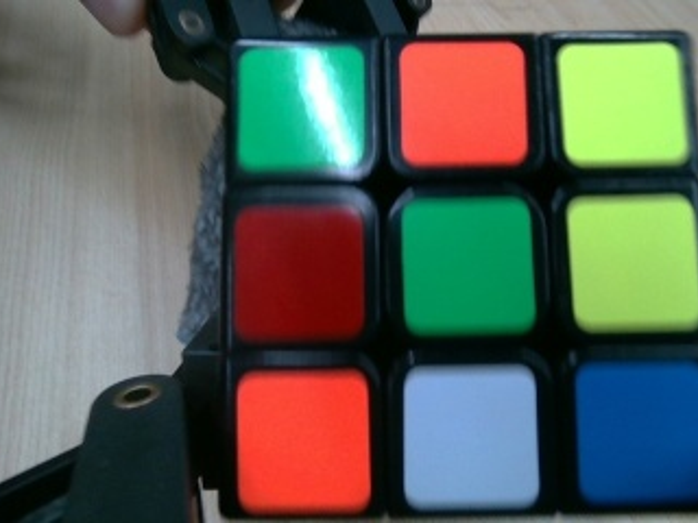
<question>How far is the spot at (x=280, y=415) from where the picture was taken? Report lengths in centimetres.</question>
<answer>6.5</answer>
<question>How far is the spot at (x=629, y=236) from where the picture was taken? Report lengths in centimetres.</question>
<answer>6.2</answer>
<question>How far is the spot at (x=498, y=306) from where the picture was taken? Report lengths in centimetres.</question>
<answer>6.3</answer>
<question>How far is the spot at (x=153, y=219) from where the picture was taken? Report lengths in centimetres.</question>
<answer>22.1</answer>
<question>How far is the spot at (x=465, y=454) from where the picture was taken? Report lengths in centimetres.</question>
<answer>6.2</answer>
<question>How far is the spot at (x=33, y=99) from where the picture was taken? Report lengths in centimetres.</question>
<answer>25.7</answer>
